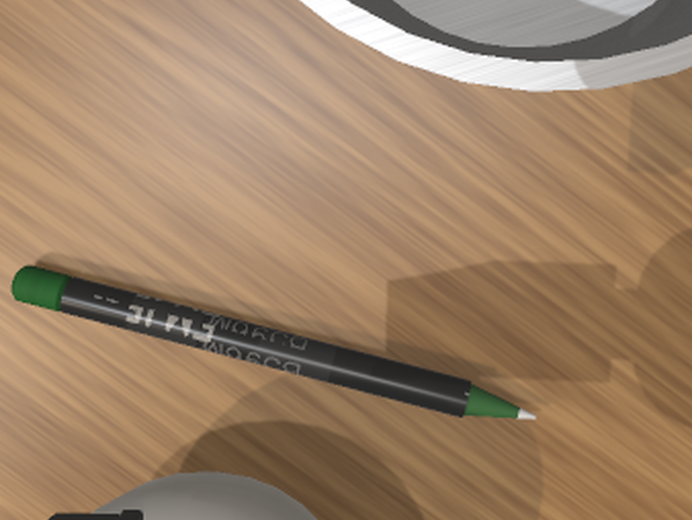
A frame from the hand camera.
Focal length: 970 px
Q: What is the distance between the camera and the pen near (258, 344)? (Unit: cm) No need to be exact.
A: 19
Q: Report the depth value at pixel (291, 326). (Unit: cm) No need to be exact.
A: 20
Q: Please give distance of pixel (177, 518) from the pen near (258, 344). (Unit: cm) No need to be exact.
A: 4
